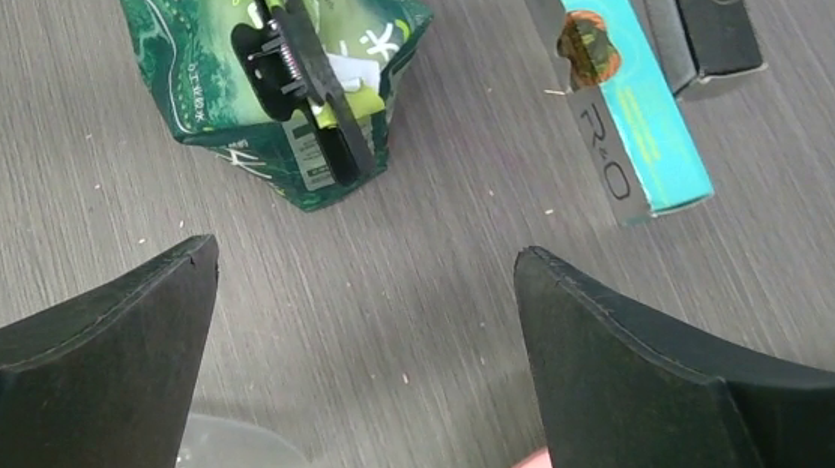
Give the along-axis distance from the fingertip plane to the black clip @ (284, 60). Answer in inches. 3.3
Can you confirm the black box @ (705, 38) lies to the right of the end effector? Yes
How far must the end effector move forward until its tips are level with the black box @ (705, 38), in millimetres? 214
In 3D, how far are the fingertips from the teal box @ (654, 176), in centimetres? 24.9
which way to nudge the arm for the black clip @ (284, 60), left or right left
